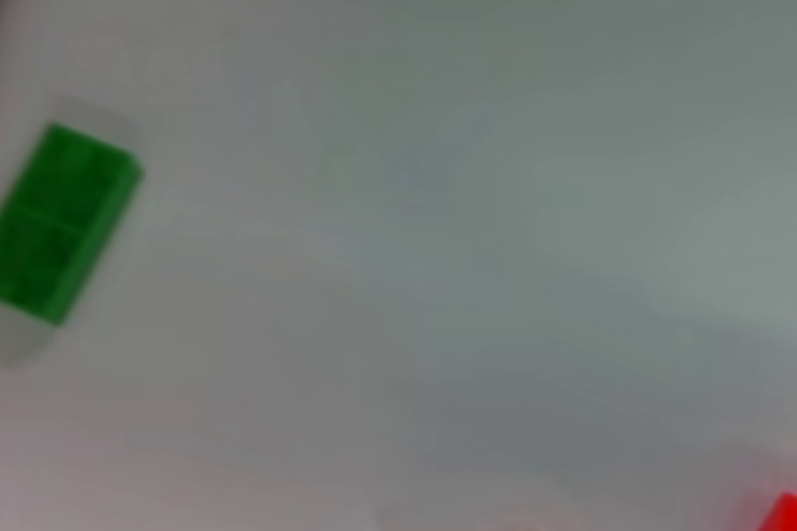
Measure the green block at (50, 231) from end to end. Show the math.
Actual span: about 3.1 cm
Edges: (11, 304), (99, 141)
Span in the image = sqrt((99 - 11)^2 + (304 - 141)^2) = 185 px
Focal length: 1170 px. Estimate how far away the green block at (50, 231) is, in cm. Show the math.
Distance = focal length * actual span / span in the image = 1170 * 3.1 / 185 = 19.6 cm
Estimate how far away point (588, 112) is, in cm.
22.4
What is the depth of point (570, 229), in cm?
21.7
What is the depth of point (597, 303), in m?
0.213
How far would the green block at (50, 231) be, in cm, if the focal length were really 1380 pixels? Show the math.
Distance = focal length * actual span / span in the image = 1380 * 3.1 / 185 = 23.1 cm
